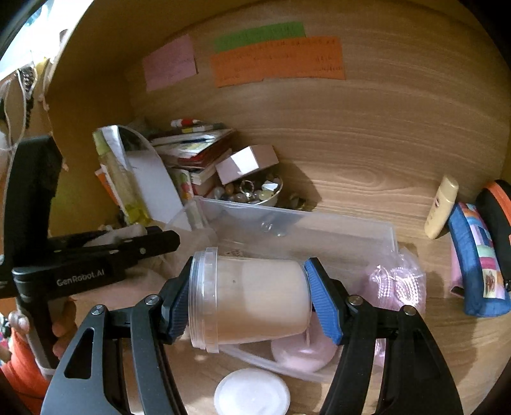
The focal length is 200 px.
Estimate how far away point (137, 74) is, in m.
0.305
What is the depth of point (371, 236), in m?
0.188
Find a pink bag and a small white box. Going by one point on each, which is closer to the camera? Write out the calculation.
Pink bag: at (399, 281), depth ≈ 9.0 cm
Small white box: at (246, 163), depth ≈ 26.7 cm
Depths: 9.0 < 26.7
Closer to the camera: pink bag
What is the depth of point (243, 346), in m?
0.171
